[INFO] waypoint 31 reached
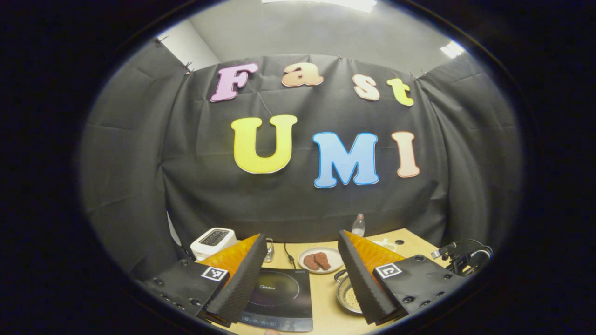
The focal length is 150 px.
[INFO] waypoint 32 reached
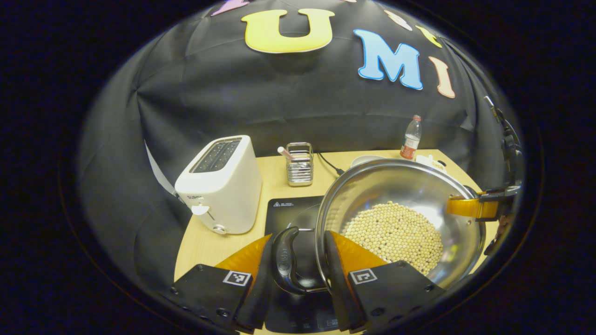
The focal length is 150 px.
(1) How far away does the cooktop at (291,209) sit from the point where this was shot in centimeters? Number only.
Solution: 31.4
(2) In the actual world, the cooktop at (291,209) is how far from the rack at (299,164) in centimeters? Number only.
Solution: 17.5
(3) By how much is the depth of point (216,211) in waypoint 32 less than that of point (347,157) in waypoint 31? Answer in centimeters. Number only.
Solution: 49.8
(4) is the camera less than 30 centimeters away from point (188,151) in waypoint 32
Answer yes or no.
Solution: no
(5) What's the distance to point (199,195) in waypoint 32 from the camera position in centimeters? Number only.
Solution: 21.4
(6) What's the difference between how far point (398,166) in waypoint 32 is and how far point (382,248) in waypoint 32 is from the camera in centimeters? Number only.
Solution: 5.7
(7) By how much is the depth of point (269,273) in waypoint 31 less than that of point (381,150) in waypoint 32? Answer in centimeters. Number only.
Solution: 21.7
